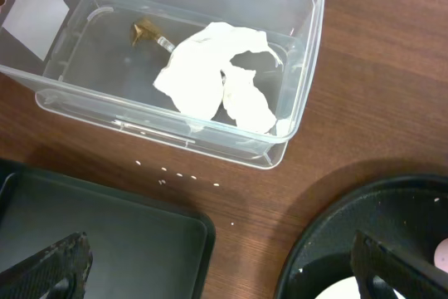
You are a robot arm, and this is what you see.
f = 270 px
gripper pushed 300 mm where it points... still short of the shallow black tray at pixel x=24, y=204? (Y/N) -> N.
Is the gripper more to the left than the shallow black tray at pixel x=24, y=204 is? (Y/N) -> N.
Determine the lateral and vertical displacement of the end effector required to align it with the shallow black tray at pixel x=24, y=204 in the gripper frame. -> Left: 236 mm, then down: 125 mm.
